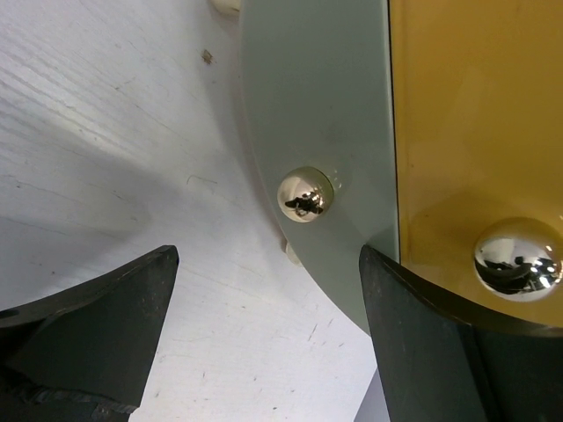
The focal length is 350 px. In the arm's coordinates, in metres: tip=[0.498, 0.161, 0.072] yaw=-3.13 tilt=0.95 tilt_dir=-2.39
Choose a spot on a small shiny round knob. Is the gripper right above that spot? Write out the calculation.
Small shiny round knob: at (305, 192)
Going straight down, the gripper lands at: (203, 227)
Offset right in the image ~ 0.005 m
Offset up in the image ~ 0.029 m
Image right, in the arm's axes = (cos(yaw), sin(yaw)) = (cos(-3.13), sin(-3.13)) = (-1.000, -0.012)
Image up, in the arm's axes = (-sin(yaw), cos(yaw)) = (0.012, -1.000)
Move = offset right * image right + offset up * image up = 0.005 * (-1.000, -0.012) + 0.029 * (0.012, -1.000) = (-0.005, -0.029) m
New position = tip + move = (0.498, 0.161) + (-0.005, -0.029) = (0.493, 0.132) m
Length of the move = sqrt((-0.005)**2 + (-0.029)**2) = 0.029 m
Lined up (within 0.02 m)? 0.029 >= 0.02, so no
